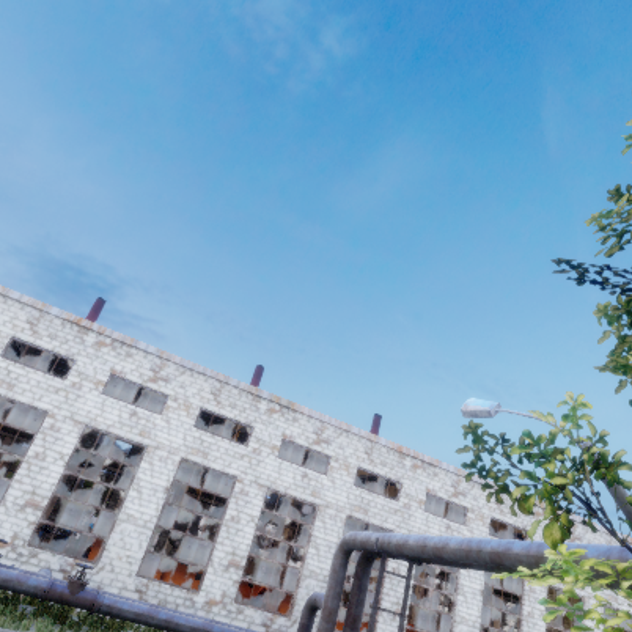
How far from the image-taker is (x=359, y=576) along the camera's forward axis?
58.8ft

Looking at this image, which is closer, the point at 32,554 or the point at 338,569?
the point at 338,569

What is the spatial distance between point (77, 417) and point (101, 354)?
3053 mm

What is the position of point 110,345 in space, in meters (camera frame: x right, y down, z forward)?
(-9.86, 1.46, 24.14)

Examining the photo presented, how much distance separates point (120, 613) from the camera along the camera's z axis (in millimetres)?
16989

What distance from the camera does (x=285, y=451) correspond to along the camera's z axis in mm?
35731

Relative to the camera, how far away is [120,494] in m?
38.3

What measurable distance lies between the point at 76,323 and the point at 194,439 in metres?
7.78

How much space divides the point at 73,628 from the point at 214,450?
906 centimetres

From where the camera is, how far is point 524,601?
28.4 metres

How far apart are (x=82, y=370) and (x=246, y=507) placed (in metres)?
10.0

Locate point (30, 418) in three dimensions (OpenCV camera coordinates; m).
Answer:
(-21.41, 7.81, 37.72)

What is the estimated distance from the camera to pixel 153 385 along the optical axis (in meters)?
24.3

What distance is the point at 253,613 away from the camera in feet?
74.2

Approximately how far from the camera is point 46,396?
22299 mm

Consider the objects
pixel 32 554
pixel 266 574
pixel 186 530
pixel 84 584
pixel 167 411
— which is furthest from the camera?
pixel 266 574

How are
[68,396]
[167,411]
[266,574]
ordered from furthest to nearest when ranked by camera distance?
[266,574], [167,411], [68,396]

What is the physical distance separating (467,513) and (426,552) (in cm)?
1700

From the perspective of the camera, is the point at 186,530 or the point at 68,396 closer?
the point at 68,396

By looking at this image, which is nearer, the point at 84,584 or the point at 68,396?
the point at 84,584

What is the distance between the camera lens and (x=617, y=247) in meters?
4.73

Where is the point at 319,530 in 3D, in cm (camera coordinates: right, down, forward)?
(17, 1078, 2510)

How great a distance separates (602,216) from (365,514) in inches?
943
